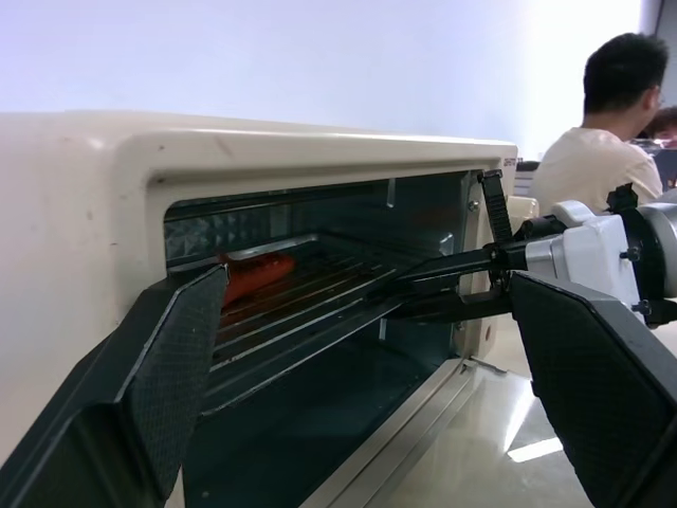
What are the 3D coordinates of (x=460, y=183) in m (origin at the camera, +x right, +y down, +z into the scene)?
(0.091, -0.054, 0.311)

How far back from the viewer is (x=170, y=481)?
2.75 inches

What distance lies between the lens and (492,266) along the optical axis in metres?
0.23

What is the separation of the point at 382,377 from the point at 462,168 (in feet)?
0.61

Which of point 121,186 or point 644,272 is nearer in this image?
point 121,186

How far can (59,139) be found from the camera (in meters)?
0.09

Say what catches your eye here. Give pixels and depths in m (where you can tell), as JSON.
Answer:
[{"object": "sausage", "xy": [255, 273], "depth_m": 0.300}, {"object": "person", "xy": [603, 139]}]

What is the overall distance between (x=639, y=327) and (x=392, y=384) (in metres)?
0.28

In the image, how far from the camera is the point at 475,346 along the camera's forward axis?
14.42 inches

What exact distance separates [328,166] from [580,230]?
0.380ft

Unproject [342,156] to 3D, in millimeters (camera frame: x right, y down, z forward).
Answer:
(1, -35, 148)

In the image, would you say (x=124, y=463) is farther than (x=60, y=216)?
No

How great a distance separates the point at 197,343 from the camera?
8.3 cm

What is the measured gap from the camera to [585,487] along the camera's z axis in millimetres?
71

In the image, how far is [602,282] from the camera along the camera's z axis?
17.7 cm

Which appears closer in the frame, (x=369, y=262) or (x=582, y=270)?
(x=582, y=270)

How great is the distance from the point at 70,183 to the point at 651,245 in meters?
0.23

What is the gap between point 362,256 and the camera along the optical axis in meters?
0.38
